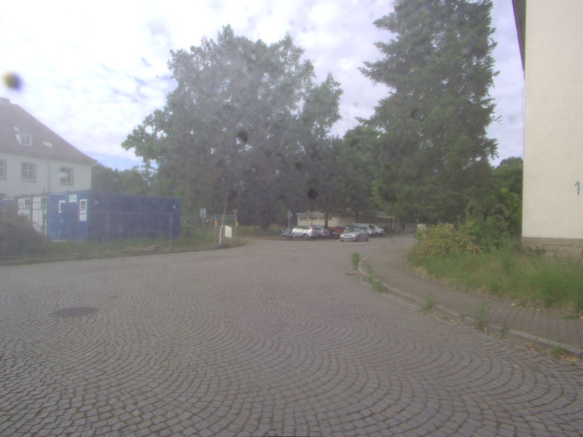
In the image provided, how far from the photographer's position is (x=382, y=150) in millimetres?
16964

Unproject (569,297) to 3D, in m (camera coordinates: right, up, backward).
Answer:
(5.06, -1.39, -6.61)

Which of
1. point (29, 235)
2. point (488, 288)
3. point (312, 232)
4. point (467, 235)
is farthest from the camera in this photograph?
point (312, 232)

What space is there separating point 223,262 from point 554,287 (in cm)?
1060

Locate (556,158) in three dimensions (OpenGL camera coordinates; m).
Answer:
(9.92, 2.18, -13.71)

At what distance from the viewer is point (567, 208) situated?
13.5m

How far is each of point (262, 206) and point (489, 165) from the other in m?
33.5

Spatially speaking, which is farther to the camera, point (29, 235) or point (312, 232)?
point (312, 232)

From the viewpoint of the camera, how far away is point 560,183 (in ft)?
44.7

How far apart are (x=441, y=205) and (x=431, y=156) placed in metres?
2.04

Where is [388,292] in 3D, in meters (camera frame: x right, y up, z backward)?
(2.44, -1.80, -9.04)

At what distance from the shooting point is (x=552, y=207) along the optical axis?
13.7m

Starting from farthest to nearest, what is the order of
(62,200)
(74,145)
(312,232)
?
(74,145)
(312,232)
(62,200)

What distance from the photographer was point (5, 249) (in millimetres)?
13871

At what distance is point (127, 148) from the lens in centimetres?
6965

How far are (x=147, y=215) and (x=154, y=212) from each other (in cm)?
54

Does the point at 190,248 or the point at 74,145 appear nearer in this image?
the point at 190,248

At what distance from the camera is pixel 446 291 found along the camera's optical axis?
8.76m

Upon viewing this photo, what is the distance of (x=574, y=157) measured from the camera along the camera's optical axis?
44.1ft

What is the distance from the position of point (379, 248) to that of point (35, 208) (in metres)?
22.9

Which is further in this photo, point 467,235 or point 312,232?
point 312,232

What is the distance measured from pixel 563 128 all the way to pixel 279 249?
47.2 ft

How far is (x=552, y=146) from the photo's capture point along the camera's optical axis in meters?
13.8
